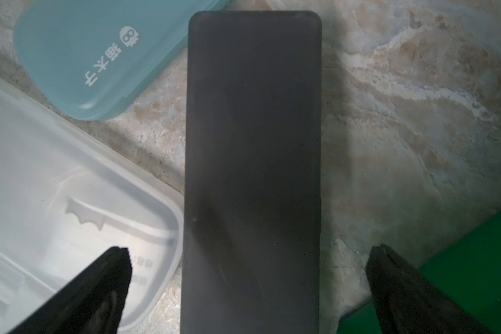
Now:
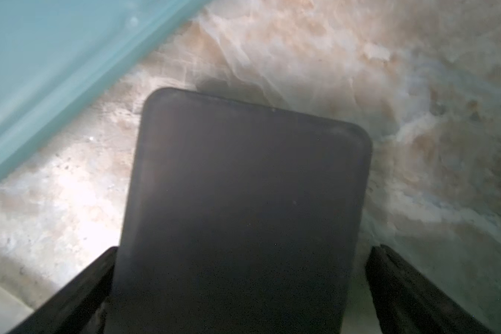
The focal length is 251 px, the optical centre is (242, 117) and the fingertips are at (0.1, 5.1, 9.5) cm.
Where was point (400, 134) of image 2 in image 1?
[391, 43]
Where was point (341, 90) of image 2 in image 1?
[348, 18]
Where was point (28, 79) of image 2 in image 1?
[160, 24]
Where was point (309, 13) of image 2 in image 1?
out of view
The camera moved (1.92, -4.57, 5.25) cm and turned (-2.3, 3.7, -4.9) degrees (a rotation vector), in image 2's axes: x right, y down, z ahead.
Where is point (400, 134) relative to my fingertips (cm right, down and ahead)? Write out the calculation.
Match in image 1: (391, 43)
Lens distortion: small, but non-square pixels can throw off triangulation
Depth by eye ≈ 9.8 cm
Right of the camera = (x - centre x) × depth / focal length = (400 - 242) × 9.8 / 251 = 6.2 cm
Down from the camera = (y - centre y) × depth / focal length = (134 - 117) × 9.8 / 251 = 0.7 cm
From the fingertips = (right, down, depth) - fingertips = (6.2, 0.7, 9.8) - (0.1, 5.1, 9.5) = (6.1, -4.4, 0.3) cm
Between the fingers? no
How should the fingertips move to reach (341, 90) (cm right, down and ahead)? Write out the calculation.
Match in image 1: (348, 18)
Lens distortion: small, but non-square pixels can throw off triangulation
Depth by eye ≈ 9.8 cm
Right of the camera = (x - centre x) × depth / focal length = (341 - 242) × 9.8 / 251 = 3.9 cm
Down from the camera = (y - centre y) × depth / focal length = (90 - 117) × 9.8 / 251 = -1.1 cm
From the fingertips = (right, down, depth) - fingertips = (3.9, -1.1, 9.8) - (0.1, 5.1, 9.5) = (3.8, -6.2, 0.3) cm
Between the fingers? no
